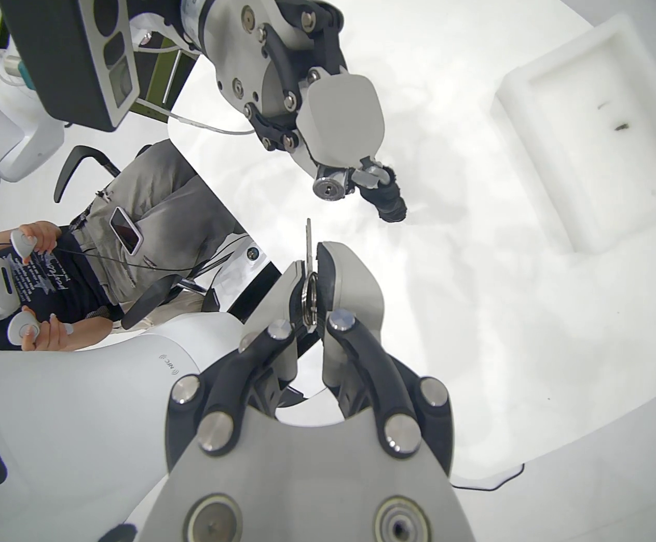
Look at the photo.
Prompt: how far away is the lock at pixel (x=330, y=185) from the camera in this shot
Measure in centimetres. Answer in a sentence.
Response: The estimated depth of the lock at pixel (x=330, y=185) from the camera is 13.3 centimetres.

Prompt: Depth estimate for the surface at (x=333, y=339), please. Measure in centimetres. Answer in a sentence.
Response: The surface at (x=333, y=339) appears at a camera distance of 8.2 centimetres.

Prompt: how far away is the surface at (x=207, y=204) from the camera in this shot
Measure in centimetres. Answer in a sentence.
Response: Seen from the camera, the surface at (x=207, y=204) lies at a depth of 69.5 centimetres.

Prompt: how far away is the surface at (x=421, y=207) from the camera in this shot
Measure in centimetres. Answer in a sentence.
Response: The surface at (x=421, y=207) lies at roughly 39.6 centimetres from the camera.

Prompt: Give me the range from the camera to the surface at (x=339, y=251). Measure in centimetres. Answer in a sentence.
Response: The camera sees the surface at (x=339, y=251) at a depth of 11.2 centimetres.

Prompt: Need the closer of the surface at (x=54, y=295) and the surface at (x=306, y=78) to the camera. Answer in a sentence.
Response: Between the surface at (x=306, y=78) and the surface at (x=54, y=295), the nearer to the camera turns out to be the surface at (x=306, y=78).

